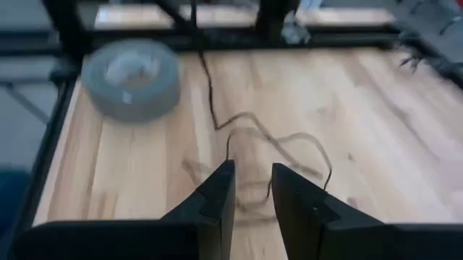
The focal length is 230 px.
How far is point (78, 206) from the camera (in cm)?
26.4
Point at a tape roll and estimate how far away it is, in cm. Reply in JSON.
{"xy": [131, 79], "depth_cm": 38.7}
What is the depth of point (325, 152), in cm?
34.3
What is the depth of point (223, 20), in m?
0.54
